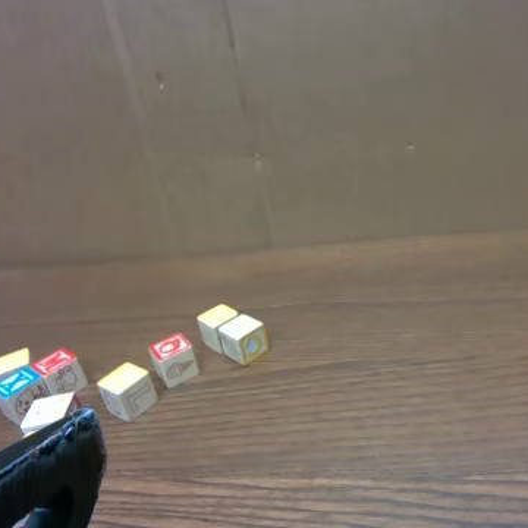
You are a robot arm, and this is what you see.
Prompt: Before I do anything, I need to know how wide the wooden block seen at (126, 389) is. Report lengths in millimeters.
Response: 39 millimeters

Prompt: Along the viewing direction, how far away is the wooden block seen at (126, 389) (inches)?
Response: 14.4 inches

